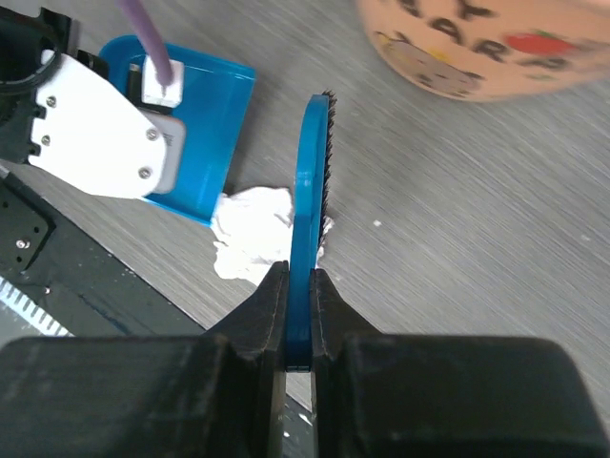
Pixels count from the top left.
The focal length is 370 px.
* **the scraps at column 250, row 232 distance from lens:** 342 millimetres
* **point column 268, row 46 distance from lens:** 315 millimetres
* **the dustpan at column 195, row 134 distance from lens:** 321 millimetres
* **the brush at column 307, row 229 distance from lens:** 134 millimetres
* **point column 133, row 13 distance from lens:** 123 millimetres
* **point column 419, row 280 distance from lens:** 334 millimetres
